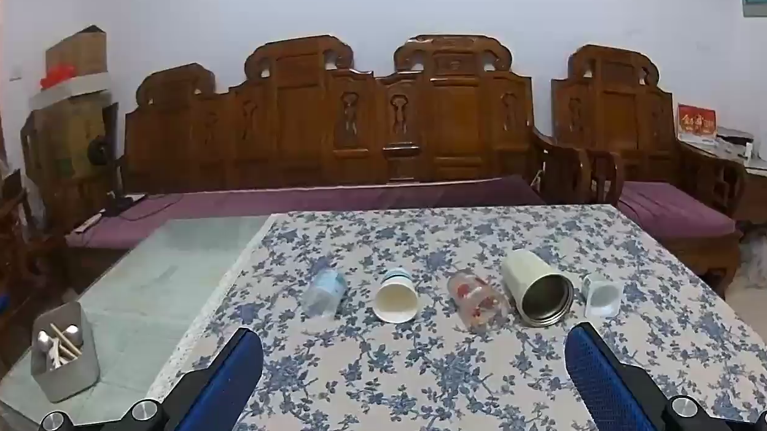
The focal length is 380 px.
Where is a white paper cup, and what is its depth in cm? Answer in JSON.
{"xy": [396, 295], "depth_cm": 56.7}
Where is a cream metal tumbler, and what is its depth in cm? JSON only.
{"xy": [539, 288], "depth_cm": 57.3}
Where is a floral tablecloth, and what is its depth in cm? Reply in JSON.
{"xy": [416, 420], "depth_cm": 40.0}
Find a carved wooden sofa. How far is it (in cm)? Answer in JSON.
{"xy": [330, 137], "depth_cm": 161.5}
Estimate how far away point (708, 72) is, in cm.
150.1
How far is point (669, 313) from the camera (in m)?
0.540
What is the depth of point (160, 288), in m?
0.653
